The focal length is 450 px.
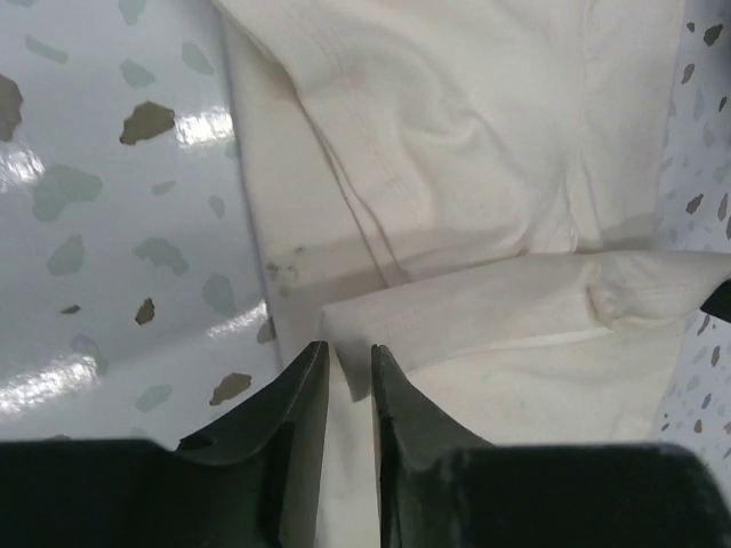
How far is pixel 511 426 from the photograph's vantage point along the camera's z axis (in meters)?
0.26

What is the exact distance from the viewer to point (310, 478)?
9.5 cm

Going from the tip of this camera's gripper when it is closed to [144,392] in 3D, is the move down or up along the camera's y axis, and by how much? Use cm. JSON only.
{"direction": "down", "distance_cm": 2.0}

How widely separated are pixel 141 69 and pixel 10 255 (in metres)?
0.07

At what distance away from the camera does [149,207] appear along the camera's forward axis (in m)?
0.16

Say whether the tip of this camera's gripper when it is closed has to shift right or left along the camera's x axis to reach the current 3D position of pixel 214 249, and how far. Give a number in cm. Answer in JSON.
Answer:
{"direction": "left", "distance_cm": 5.3}

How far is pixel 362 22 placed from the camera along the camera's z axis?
0.536 feet

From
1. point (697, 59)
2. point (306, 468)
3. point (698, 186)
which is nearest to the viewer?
point (306, 468)

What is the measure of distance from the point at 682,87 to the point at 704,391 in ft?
0.89

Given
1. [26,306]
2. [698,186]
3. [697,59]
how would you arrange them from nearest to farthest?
[26,306], [697,59], [698,186]

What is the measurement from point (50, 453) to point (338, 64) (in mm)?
161

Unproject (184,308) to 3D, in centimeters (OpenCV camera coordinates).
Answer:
(-7.3, 1.2, 17.1)

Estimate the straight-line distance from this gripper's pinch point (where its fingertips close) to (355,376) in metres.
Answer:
0.03

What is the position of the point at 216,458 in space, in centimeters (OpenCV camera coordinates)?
(-2.1, 2.5, 6.0)

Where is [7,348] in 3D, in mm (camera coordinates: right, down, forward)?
(-123, 24, 148)

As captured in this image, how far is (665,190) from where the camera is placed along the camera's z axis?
0.29 meters

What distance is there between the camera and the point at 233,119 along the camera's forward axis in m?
0.16

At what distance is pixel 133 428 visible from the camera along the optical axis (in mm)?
174

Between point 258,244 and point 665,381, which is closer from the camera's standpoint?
point 258,244

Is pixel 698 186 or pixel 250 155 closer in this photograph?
pixel 250 155

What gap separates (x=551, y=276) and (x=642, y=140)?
0.390 ft

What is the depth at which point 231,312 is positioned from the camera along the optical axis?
0.591ft

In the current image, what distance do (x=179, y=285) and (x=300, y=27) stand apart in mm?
103

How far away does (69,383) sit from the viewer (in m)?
0.16

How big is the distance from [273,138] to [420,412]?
0.12 meters

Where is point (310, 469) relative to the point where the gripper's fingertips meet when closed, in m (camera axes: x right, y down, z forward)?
(-0.005, 0.017, -0.053)

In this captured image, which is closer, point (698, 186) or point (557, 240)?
point (557, 240)
